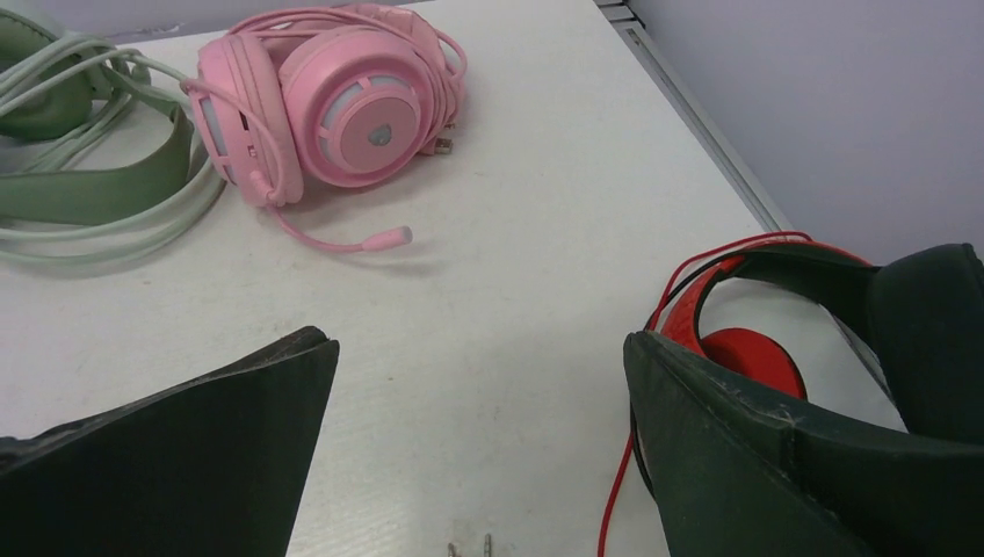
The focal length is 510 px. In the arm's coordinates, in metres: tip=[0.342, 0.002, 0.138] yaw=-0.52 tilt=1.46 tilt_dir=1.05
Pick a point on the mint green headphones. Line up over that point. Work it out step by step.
Mint green headphones: at (70, 70)
Spot straight below the gripper: (478, 459)
Error right in the image ≈ -0.277 m
Error up in the image ≈ 0.234 m
Image right, in the arm's axes = (cos(yaw), sin(yaw)) = (cos(-0.52), sin(-0.52)) = (0.868, -0.497)
Image up, in the arm's axes = (-sin(yaw), cos(yaw)) = (0.497, 0.868)
Move = error right × image right + error up × image up = -0.277 × (0.868, -0.497) + 0.234 × (0.497, 0.868) = (-0.124, 0.341) m
Goal = tip + move = (0.342, 0.002) + (-0.124, 0.341) = (0.218, 0.343) m
Distance to move = √((-0.124)² + 0.341²) = 0.363 m
Lined up before the move (within 0.02 m)? 0.363 ≥ 0.02, so no
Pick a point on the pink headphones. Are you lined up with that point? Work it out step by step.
Pink headphones: at (333, 84)
Spot straight below the gripper: (478, 459)
Error right in the image ≈ -0.085 m
Error up in the image ≈ 0.185 m
Image right, in the arm's axes = (cos(yaw), sin(yaw)) = (cos(-0.52), sin(-0.52)) = (0.868, -0.497)
Image up, in the arm's axes = (-sin(yaw), cos(yaw)) = (0.497, 0.868)
Move = error right × image right + error up × image up = -0.085 × (0.868, -0.497) + 0.185 × (0.497, 0.868) = (0.018, 0.203) m
Goal = tip + move = (0.342, 0.002) + (0.018, 0.203) = (0.360, 0.205) m
Distance to move = √(0.018² + 0.203²) = 0.204 m
Lined up (within 0.02 m)? 0.204 ≥ 0.02, so no
